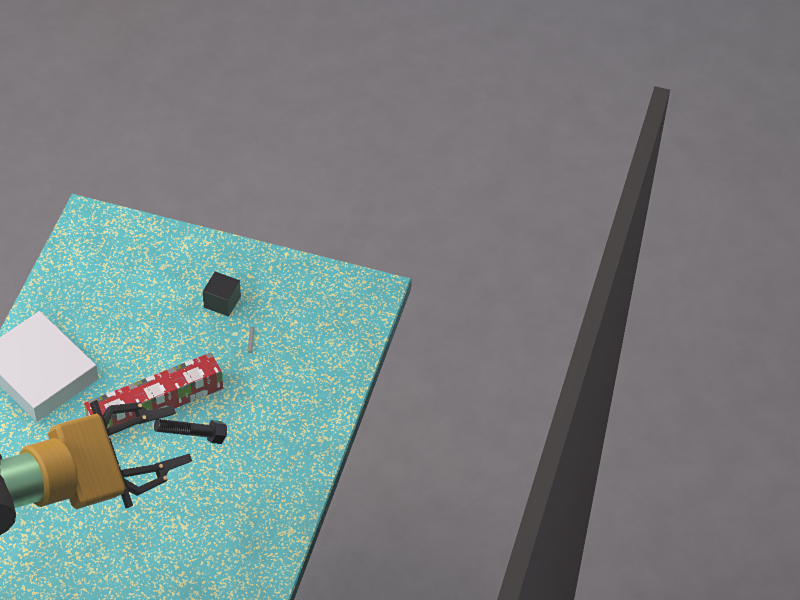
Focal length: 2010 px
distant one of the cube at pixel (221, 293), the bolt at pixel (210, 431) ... The cube.
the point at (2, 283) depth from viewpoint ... 4.1 m.
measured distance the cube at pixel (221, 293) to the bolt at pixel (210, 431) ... 0.5 m.
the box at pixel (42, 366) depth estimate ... 2.8 m.
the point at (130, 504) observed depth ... 2.3 m.
